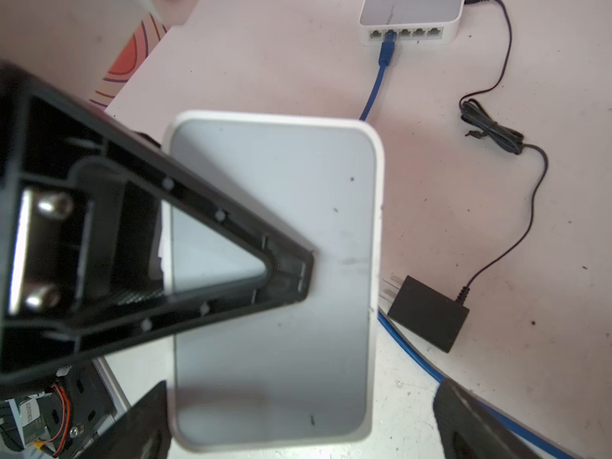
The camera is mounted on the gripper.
Someone says the white switch at <277, 199> is nearer to the camera than the black power adapter at <428, 312>. Are they right? yes
A vertical partition drawn in the image halfway between the black power adapter at <428, 312> and the white switch at <277, 199> splits the picture in two. Which part holds the black power adapter at <428, 312>: left or right? right
A person stands across from the camera looking straight at it. To that person, is the black power adapter at <428, 312> on the left or right side of the white switch at <277, 199>? left
Which side of the photo, bottom or top, should a crop start from so that the white switch at <277, 199> disappears before the black power adapter at <428, 312>? top
Does the black power adapter at <428, 312> fail to be farther from the camera than the white switch at <277, 199>? no
